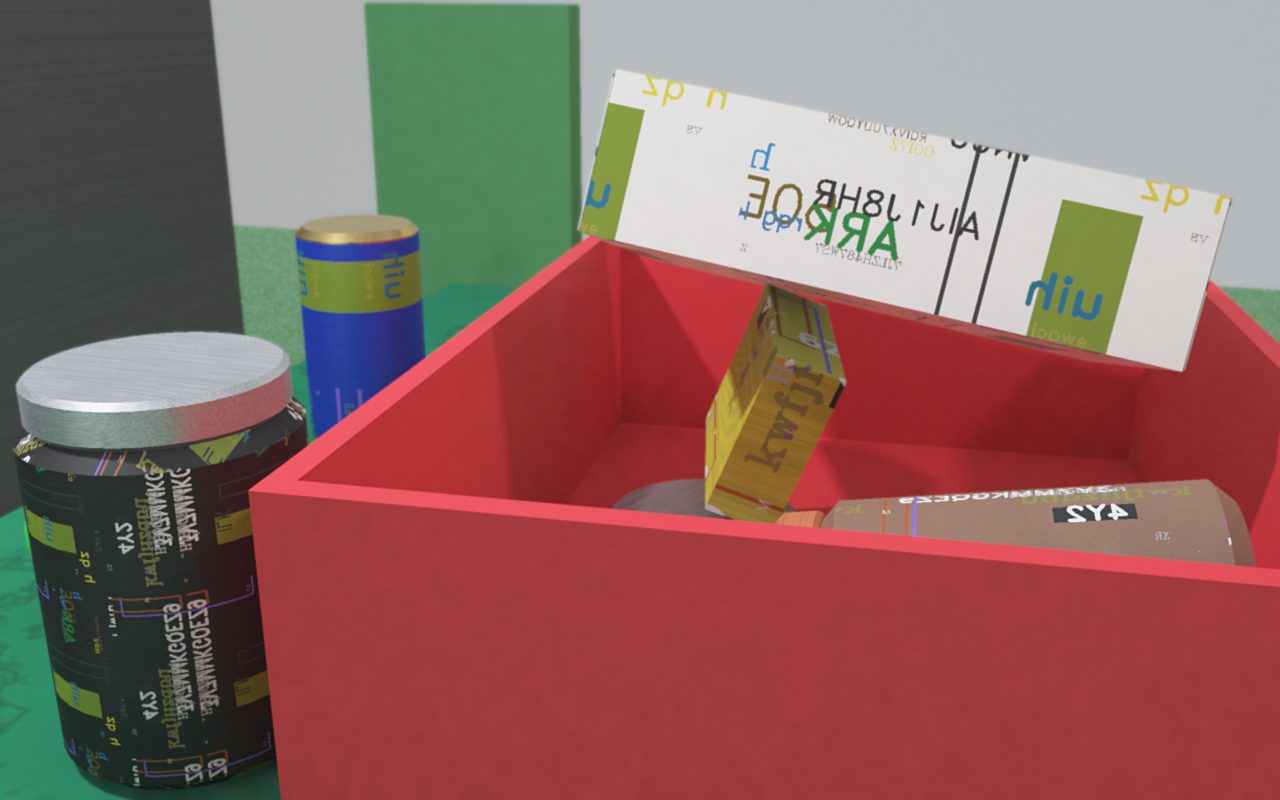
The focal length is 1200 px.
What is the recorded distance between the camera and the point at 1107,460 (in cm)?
65.2

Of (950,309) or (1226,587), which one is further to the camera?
(950,309)

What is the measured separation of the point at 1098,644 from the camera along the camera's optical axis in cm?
27.3

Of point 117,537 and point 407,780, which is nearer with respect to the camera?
point 407,780

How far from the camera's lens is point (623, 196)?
42.8 centimetres

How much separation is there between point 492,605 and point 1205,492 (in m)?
0.202

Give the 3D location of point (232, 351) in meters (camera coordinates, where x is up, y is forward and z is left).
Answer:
(0.016, 0.390, 0.132)

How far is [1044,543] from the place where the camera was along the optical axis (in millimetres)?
339

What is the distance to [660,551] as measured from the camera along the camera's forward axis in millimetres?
289

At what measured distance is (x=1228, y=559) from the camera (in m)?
0.322

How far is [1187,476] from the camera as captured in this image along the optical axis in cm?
52.6

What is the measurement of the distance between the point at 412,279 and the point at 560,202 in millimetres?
1865

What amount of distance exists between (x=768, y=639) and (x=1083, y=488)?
126 mm

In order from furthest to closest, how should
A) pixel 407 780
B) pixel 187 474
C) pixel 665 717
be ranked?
pixel 187 474
pixel 407 780
pixel 665 717

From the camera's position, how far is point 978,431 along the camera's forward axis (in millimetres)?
663

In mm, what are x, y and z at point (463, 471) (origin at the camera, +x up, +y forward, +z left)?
(-26, 442, 65)

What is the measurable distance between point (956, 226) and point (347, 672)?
0.244 metres
